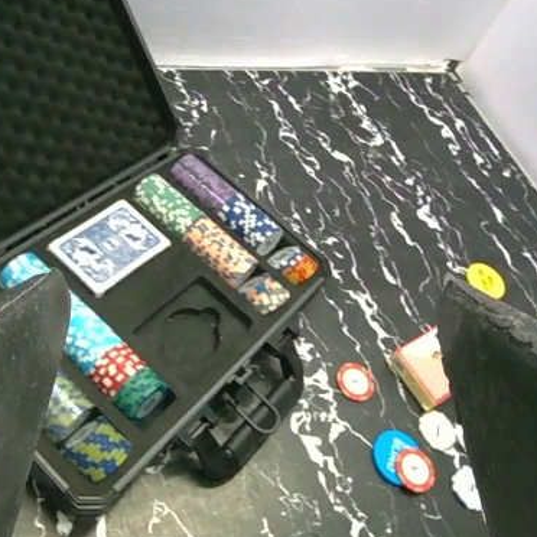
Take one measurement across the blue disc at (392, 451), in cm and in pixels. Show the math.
Actual span ~ 4.6 cm
Opposite edges: (382, 477), (401, 431)
Span in pixels = sqrt((401 - 382)**2 + (477 - 431)**2) = 50 px
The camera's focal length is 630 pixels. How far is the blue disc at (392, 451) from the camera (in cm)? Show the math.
Distance = focal length * actual span / span in pixels = 630 * 4.6 / 50 = 58.0 cm
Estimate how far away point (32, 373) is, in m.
0.117
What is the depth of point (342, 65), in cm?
98.4
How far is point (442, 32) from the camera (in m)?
1.040
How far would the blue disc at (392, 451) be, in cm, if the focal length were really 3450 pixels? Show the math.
Distance = focal length * actual span / span in pixels = 3450 * 4.6 / 50 = 317.4 cm
